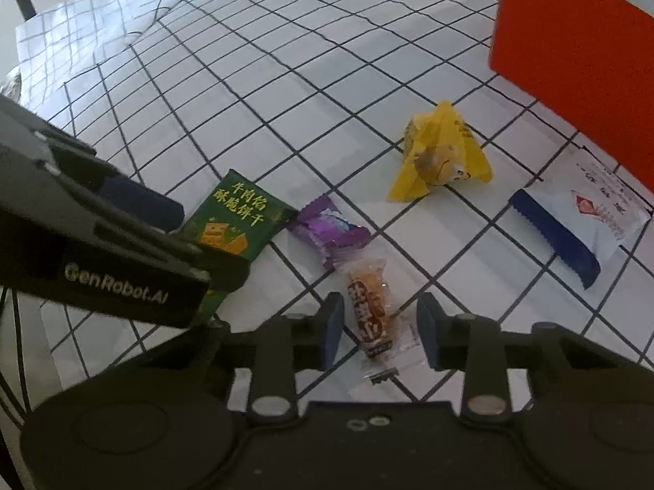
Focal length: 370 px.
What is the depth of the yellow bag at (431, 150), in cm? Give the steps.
Real span ~ 3.8 cm
Endpoints: (422, 113), (440, 184)
Span in the image = sqrt((440 - 422)**2 + (184 - 113)**2) = 73 px
Distance from the camera = focal length * real span / span in the image = 370 * 3.8 / 73 = 19.3 cm
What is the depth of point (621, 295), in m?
0.169
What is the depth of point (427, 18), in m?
0.310
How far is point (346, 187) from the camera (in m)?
0.208
